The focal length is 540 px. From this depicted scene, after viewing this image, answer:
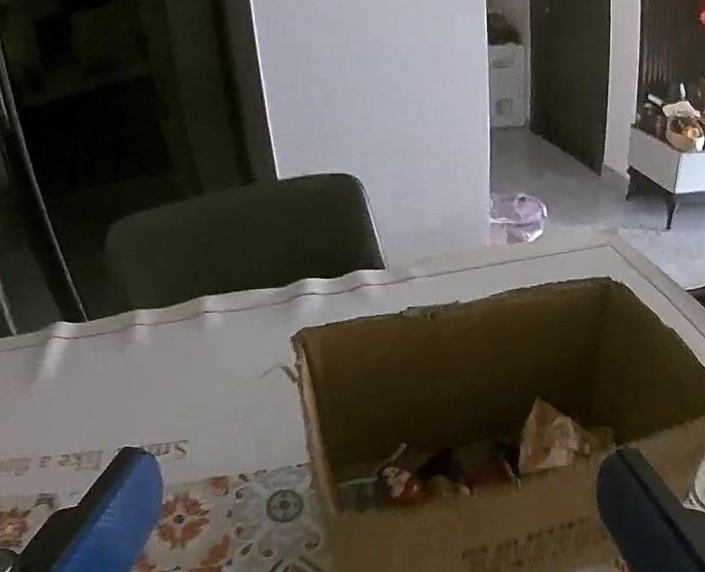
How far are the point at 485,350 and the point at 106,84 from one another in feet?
4.682

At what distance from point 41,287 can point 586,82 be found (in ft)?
9.102

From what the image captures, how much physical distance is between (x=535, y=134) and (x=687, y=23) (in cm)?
146.9

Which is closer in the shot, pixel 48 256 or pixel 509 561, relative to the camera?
pixel 509 561

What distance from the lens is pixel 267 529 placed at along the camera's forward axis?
0.380m

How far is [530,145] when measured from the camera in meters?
3.177

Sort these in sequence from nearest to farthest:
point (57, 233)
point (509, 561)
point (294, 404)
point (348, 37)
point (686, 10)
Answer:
point (509, 561) → point (294, 404) → point (348, 37) → point (57, 233) → point (686, 10)

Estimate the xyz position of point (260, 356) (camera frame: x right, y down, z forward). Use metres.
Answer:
(-0.098, 0.074, 0.561)

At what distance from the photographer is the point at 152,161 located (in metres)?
1.508

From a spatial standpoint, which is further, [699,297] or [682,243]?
[682,243]

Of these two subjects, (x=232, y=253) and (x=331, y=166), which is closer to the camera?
(x=232, y=253)

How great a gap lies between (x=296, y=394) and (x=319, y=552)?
17.6cm

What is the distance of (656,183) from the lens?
212.8 centimetres

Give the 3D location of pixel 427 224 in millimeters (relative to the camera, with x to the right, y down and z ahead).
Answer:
(213, -177, 1526)

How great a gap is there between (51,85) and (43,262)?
21.28 inches

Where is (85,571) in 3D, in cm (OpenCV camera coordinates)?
(-4.8, 5.0, 7.8)

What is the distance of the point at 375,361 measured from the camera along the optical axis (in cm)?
35.4

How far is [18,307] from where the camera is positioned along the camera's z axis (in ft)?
5.062

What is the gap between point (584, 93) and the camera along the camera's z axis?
8.832ft

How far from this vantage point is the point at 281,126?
130.6 centimetres

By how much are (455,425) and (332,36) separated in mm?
1085

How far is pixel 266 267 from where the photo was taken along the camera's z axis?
27.22 inches

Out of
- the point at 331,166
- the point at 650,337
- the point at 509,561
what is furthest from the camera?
the point at 331,166
